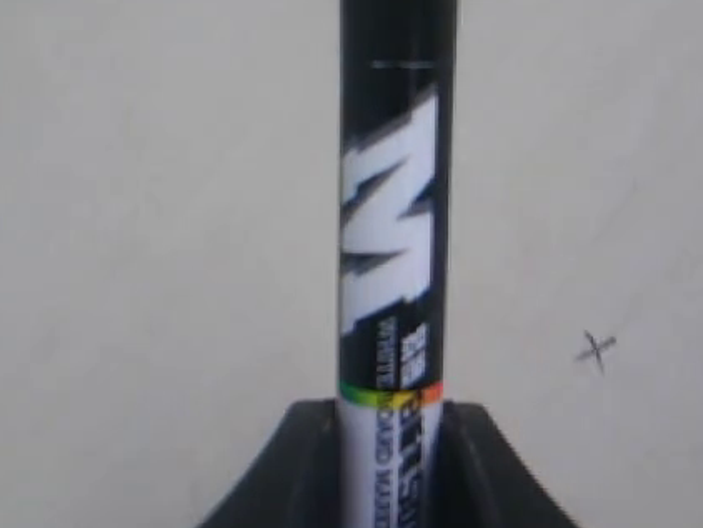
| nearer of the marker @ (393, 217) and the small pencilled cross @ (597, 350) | the marker |
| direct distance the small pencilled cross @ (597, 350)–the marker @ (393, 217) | 10.4 cm |
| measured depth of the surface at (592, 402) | 18.1 cm |
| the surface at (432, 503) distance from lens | 10.4 cm |
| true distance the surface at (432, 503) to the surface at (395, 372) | 2.0 cm |
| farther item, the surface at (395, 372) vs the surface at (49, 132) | the surface at (49, 132) |
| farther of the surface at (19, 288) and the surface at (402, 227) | the surface at (19, 288) |
